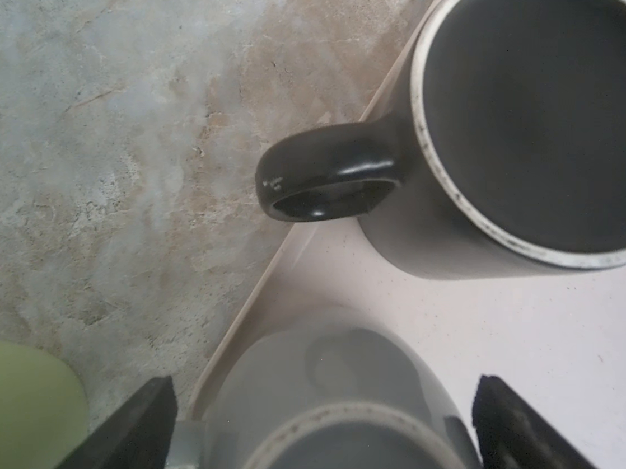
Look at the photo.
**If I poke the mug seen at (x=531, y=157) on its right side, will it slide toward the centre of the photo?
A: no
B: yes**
B

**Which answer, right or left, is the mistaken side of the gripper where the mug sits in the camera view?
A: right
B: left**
B

